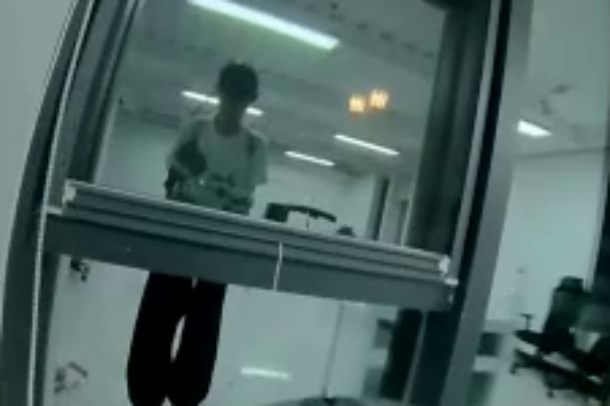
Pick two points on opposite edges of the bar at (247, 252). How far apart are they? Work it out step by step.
Actual size ≈ 11.4 cm
Opposite edges: (242, 284), (253, 217)
Size in pixels = √((253 - 242)² + (284 - 217)²) = 68 px
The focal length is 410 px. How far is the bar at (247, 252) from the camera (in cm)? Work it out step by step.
Depth = focal length × actual size / size in pixels = 410 × 11.4 / 68 = 68.7 cm
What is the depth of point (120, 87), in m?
0.64
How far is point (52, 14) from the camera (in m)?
0.45
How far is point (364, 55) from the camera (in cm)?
81.1
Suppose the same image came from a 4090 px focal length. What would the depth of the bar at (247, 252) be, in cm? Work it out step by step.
Depth = focal length × actual size / size in pixels = 4090 × 11.4 / 68 = 685.7 cm
